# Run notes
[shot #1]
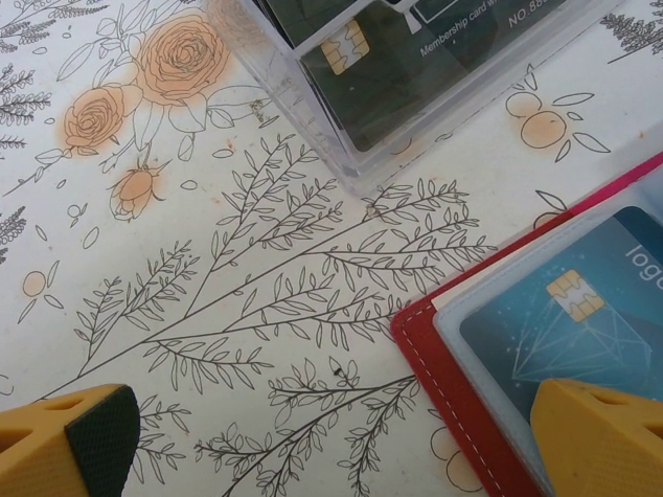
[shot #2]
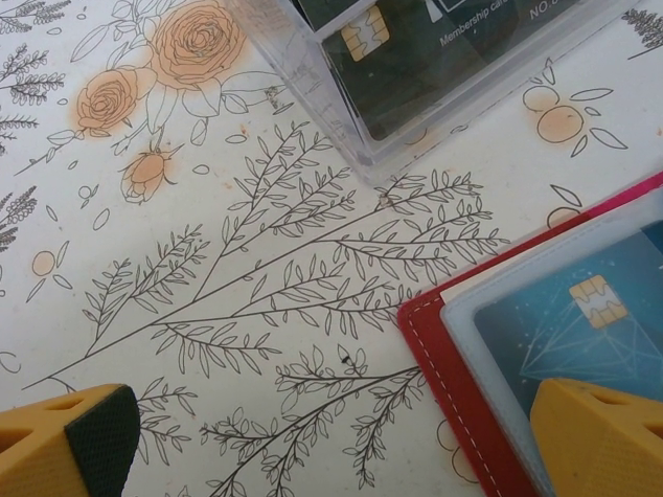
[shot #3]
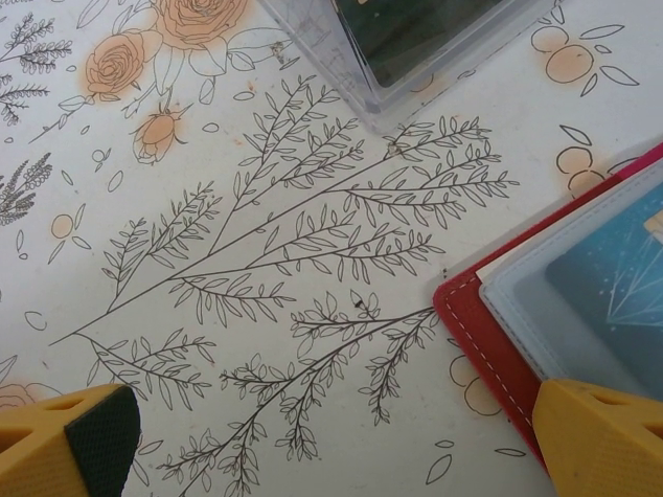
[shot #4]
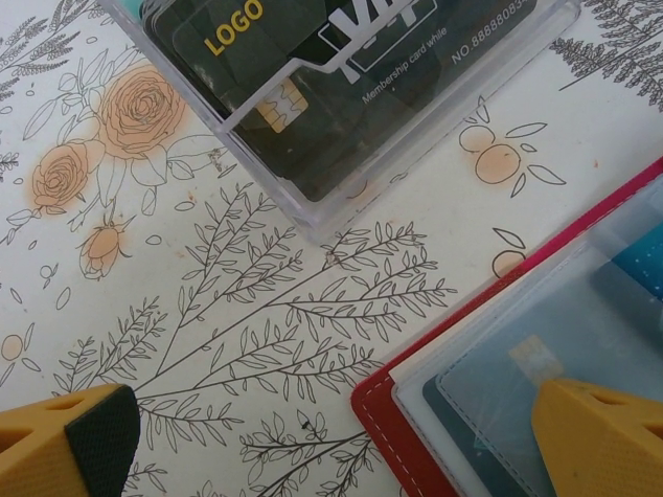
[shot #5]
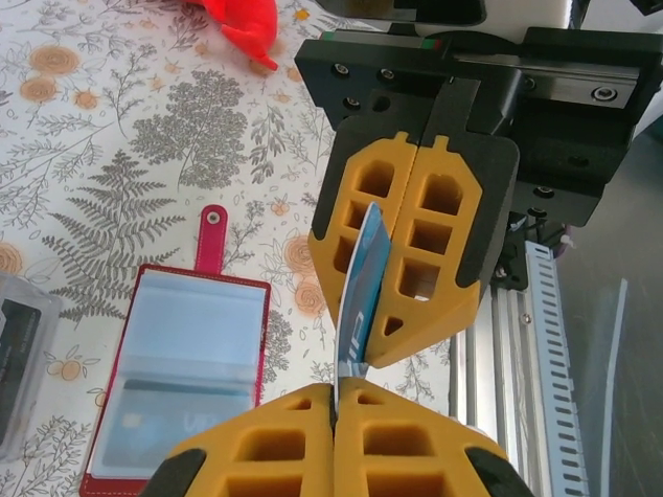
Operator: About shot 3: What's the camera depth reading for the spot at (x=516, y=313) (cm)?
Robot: about 10.3 centimetres
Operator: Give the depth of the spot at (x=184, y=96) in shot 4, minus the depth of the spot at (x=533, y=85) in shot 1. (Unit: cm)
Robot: -3.3 centimetres
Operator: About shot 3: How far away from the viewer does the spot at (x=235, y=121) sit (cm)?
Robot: about 13.9 centimetres
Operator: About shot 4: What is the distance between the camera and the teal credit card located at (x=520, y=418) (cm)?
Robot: about 9.5 centimetres
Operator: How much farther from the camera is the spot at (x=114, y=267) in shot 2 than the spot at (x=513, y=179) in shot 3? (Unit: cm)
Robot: 2.1 centimetres
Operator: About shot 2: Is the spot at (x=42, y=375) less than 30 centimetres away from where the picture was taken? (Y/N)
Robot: Y
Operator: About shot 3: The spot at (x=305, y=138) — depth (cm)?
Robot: about 13.2 centimetres
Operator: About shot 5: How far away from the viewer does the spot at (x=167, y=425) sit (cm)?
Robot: about 27.2 centimetres
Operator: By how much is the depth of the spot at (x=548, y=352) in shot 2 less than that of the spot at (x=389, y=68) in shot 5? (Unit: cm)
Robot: 2.2 centimetres
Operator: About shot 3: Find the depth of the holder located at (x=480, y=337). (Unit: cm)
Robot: about 10.7 centimetres
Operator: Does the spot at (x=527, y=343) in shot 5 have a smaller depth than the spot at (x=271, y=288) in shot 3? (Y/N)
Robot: N
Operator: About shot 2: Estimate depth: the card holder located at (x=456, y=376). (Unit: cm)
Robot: about 10.7 centimetres
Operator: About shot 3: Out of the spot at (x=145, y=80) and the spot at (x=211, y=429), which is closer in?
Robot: the spot at (x=211, y=429)
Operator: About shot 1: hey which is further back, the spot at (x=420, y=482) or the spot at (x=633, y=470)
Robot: the spot at (x=420, y=482)
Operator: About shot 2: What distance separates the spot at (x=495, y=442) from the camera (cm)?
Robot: about 10.1 centimetres
